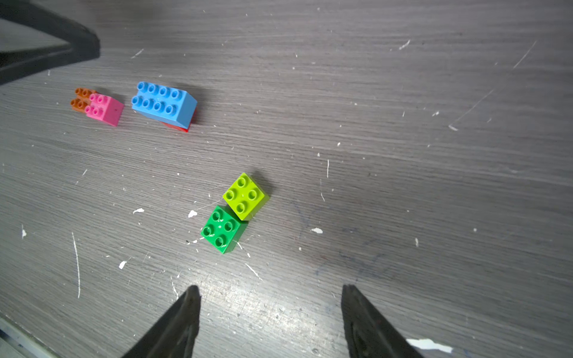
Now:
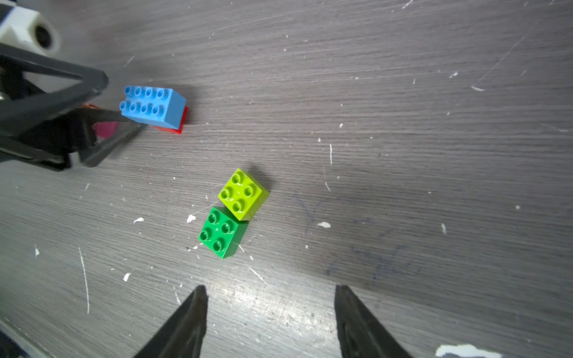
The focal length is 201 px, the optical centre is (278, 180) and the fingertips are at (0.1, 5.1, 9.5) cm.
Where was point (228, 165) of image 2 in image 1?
[232, 167]
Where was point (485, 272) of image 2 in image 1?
[445, 280]
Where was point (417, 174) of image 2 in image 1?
[399, 194]
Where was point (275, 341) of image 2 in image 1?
[265, 331]
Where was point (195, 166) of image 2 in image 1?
[200, 165]
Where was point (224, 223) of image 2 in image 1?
[228, 222]
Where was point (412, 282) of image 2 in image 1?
[387, 285]
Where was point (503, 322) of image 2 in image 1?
[456, 322]
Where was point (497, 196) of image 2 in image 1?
[460, 219]
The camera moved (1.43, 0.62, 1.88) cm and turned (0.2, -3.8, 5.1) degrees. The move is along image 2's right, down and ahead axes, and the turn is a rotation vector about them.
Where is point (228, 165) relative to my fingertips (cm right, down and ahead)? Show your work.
Match in image 1: (232, 167)
Lens distortion: small
Without the rotation = (232, 167) rotated by (-0.2, 3.8, -5.1) degrees = (245, 171)
Shift in x = 245 - 228 = 17 px
Pixels from centre = 245 - 278 = -33 px
Depth = (focal length × move right - pixels from centre × move ahead) / shift = (201 × 1.43 - (-33) × 1.88) / 17 = (287.43 - (-62.04)) / 17 = 349.47 / 17 = 20.6 cm
Right of the camera = (x - centre x) × depth / focal length = (228 - 278) × 20.6 / 201 = -5.1 cm
Down from the camera = (y - centre y) × depth / focal length = (165 - 180) × 20.6 / 201 = -1.5 cm
From the fingertips = (right, down, depth) - fingertips = (-5.1, -1.5, 20.6) - (0.1, 5.1, 9.5) = (-5.2, -6.6, 11.1) cm
Between the fingers? no
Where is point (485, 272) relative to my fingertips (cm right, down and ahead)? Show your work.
Match in image 1: (445, 280)
Lens distortion: small
Without the rotation = (445, 280) rotated by (-0.2, 3.8, -5.1) degrees = (478, 270)
Shift in x = 478 - 485 = -7 px, too small to triangulate
Depth ≈ 12.8 cm
Right of the camera ≈ 13.2 cm
Down from the camera ≈ 5.5 cm
From the fingertips = (right, down, depth) - fingertips = (13.2, 5.5, 12.8) - (0.1, 5.1, 9.5) = (13.1, 0.4, 3.3) cm
Between the fingers? no
